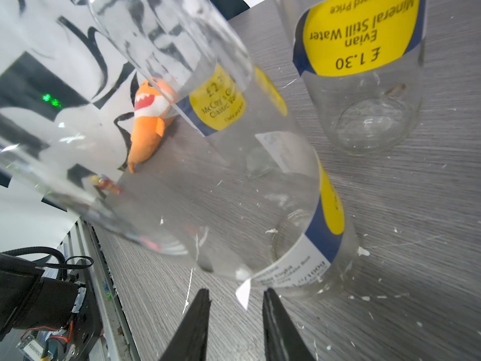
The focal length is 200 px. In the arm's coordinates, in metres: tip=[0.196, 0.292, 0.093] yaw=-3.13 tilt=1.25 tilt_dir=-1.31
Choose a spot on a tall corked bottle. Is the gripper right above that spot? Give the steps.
Tall corked bottle: pixel (356, 40)
Going straight down, the gripper lands at: (305, 321)
Error right in the image ≈ 0.088 m
Error up in the image ≈ 0.091 m
Image right, in the arm's axes = (cos(yaw), sin(yaw)) = (cos(-3.13), sin(-3.13)) = (-1.000, -0.012)
Image up, in the arm's axes = (-sin(yaw), cos(yaw)) = (0.012, -1.000)
Move = error right * image right + error up * image up = 0.088 * (-1.000, -0.012) + 0.091 * (0.012, -1.000) = (-0.087, -0.092) m
Target = tip + move = (0.196, 0.292) + (-0.087, -0.092) = (0.109, 0.200) m
Length of the move = sqrt((-0.087)^2 + (-0.092)^2) = 0.127 m
Lined up (within 0.02 m)? 0.127 >= 0.02, so no
